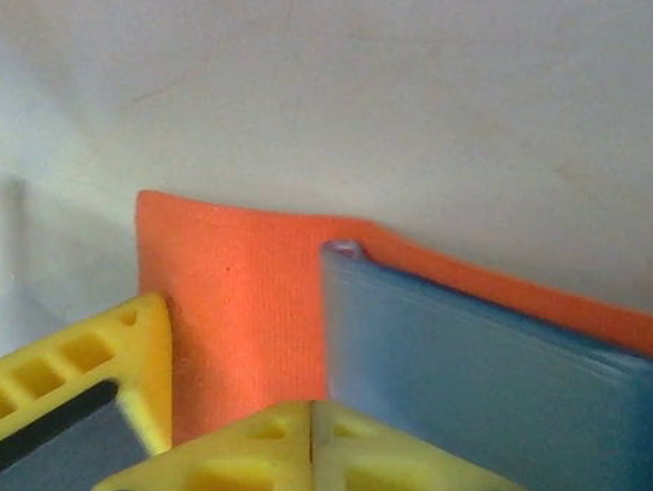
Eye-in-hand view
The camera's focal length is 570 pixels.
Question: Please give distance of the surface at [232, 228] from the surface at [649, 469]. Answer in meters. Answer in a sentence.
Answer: The surface at [232, 228] and the surface at [649, 469] are 0.095 m apart.

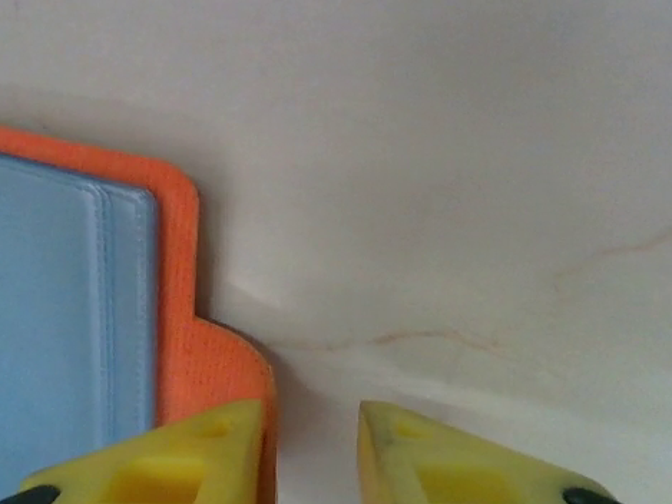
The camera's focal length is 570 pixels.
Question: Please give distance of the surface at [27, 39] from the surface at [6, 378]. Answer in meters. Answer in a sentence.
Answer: The surface at [27, 39] and the surface at [6, 378] are 0.074 m apart.

